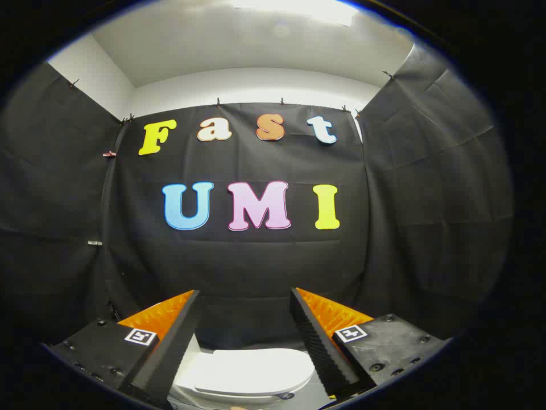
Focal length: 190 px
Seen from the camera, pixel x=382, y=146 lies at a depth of 1.147m.
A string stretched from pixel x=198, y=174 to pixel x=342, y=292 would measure 1.236m.
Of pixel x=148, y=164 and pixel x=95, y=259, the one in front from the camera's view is pixel x=95, y=259.
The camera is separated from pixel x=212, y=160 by 1.132m.
